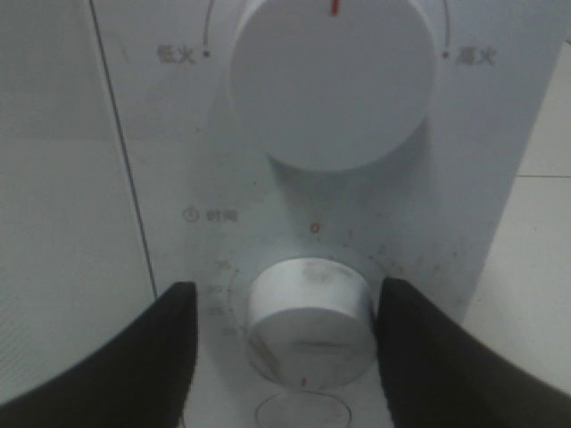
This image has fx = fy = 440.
In a coordinate system for this image where y increases upward, would the round button at [294, 409] get a lower y value than the white round plastic dial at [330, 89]?
Answer:
Yes
Of the round button at [294, 409] and the white round plastic dial, is the white round plastic dial the one that isn't nearer the camera?
Answer:
No
If the round button at [294, 409] were moved to exactly where the white round plastic dial is, would it look smaller in the photo?
Answer:
No
